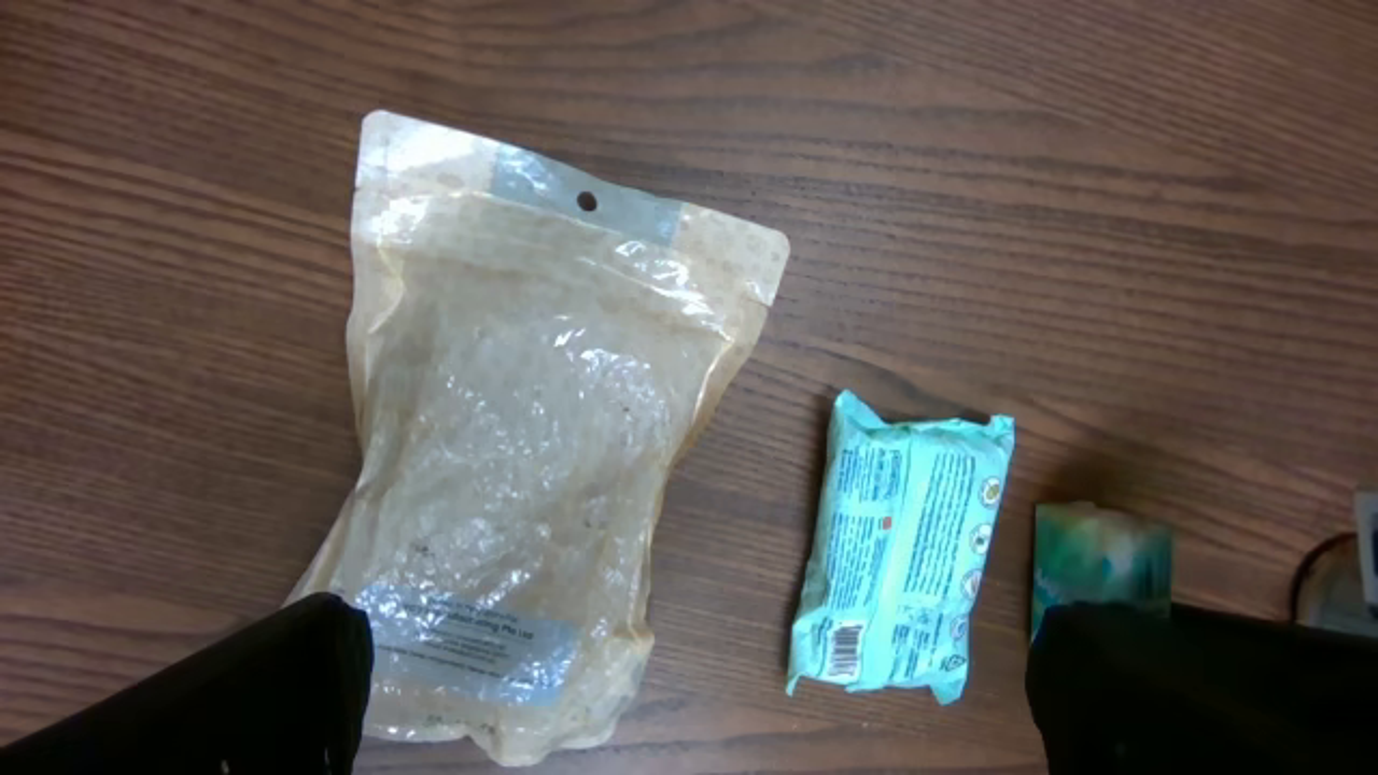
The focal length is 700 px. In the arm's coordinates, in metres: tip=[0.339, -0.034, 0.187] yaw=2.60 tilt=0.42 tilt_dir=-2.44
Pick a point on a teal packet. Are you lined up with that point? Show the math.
Teal packet: at (916, 472)
Spot straight below the gripper: (624, 457)
Error right in the image ≈ 0.114 m
Error up in the image ≈ -0.009 m
Image right, in the arm's axes = (cos(yaw), sin(yaw)) = (cos(2.60), sin(2.60)) = (-0.857, 0.516)
Image up, in the arm's axes = (-sin(yaw), cos(yaw)) = (-0.516, -0.857)
Move = error right × image right + error up × image up = 0.114 × (-0.857, 0.516) + (-0.009) × (-0.516, -0.857) = (-0.093, 0.067) m
New position = tip + move = (0.339, -0.034) + (-0.093, 0.067) = (0.246, 0.033) m
Distance to move = √((-0.093)² + 0.067²) = 0.115 m
Lined up (within 0.02 m)? 0.115 ≥ 0.02, so no
